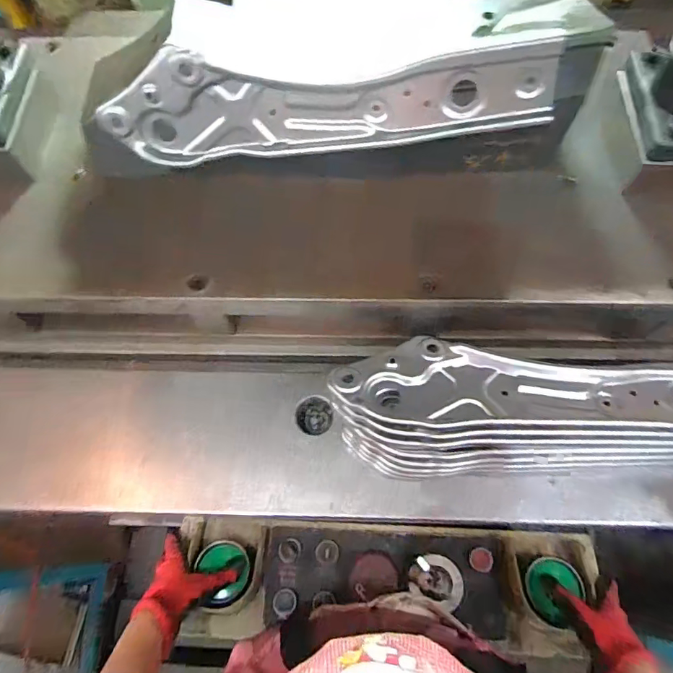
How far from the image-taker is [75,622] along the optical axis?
119.2 cm

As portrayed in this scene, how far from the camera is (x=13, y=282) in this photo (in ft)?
1.720

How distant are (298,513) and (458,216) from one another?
1.228 feet

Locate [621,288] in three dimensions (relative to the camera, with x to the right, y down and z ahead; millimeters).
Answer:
(295, -50, 498)

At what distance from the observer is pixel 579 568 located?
0.623 meters

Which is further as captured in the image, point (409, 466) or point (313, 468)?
point (313, 468)

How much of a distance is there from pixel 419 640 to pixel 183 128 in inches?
20.63

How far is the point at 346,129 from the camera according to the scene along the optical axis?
0.485 meters

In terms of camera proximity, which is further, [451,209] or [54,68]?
[54,68]

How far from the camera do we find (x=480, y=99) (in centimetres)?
45.3

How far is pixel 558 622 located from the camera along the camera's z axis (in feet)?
1.854

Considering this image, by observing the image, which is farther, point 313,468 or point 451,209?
point 313,468

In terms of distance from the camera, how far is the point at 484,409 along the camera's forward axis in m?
0.474

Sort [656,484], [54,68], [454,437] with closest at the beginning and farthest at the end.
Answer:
1. [454,437]
2. [656,484]
3. [54,68]

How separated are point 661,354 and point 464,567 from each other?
0.360m

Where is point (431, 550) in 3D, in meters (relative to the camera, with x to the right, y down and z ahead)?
(0.126, 0.285, 0.640)

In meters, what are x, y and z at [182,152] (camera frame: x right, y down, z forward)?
(-0.165, -0.198, 0.515)

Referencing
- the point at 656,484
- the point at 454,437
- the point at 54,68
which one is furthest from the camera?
the point at 54,68

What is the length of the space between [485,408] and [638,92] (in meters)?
0.362

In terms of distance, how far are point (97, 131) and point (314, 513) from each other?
478mm

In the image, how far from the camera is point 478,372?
1.633 feet

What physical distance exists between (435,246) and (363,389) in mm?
174

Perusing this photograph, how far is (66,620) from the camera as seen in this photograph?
1170 millimetres
